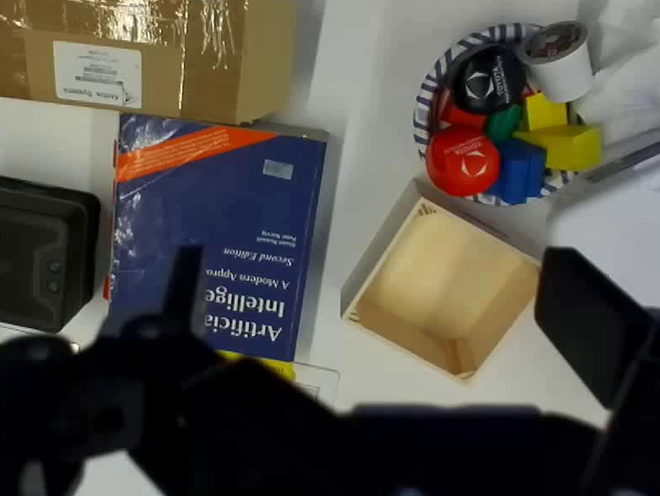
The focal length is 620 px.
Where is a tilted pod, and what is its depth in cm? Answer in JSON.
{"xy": [561, 66], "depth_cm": 45.3}
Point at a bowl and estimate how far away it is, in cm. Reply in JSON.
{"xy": [427, 100], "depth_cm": 50.6}
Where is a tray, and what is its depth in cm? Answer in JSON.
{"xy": [434, 277], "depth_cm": 59.3}
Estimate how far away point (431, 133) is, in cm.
51.9
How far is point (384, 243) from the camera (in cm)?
54.0
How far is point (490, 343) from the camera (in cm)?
55.6
